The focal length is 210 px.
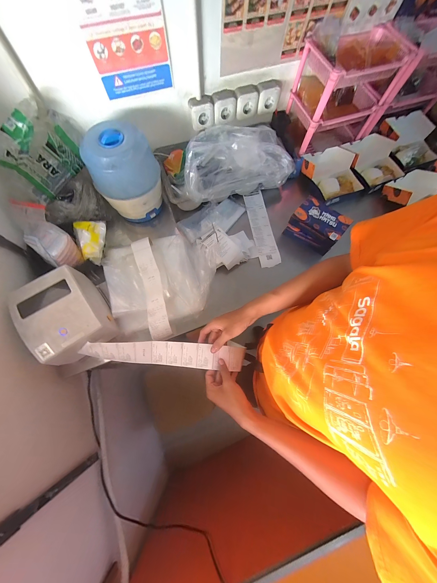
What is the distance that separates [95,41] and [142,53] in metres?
0.12

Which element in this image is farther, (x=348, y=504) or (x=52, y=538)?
(x=52, y=538)

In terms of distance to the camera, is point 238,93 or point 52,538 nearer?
point 52,538

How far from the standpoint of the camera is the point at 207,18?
62.0 centimetres

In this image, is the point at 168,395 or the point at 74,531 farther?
the point at 168,395

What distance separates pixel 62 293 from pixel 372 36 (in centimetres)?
136.2

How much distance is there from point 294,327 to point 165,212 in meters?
0.72

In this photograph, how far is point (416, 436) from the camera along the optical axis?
185 millimetres

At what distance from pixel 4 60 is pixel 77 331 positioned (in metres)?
0.68

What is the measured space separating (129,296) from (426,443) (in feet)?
2.37

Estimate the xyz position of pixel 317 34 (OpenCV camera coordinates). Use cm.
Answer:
(32.4, -84.3, 67.9)

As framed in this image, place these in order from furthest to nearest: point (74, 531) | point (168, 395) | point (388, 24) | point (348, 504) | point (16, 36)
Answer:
1. point (168, 395)
2. point (388, 24)
3. point (74, 531)
4. point (16, 36)
5. point (348, 504)

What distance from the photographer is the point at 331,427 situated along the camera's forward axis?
263mm

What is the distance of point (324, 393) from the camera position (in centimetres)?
28.1

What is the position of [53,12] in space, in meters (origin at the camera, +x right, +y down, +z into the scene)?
(-0.386, -0.652, 0.484)

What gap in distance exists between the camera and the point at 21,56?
0.58 metres

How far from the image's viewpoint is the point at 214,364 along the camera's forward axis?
0.53 metres

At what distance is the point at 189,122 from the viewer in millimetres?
794

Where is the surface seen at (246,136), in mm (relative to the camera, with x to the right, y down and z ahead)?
(98, -552, 736)

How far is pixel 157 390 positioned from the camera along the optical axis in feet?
3.85

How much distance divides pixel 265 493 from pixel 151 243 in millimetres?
1211

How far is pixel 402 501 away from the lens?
191mm

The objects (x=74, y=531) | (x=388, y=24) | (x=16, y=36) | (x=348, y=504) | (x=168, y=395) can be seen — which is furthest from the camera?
(x=168, y=395)
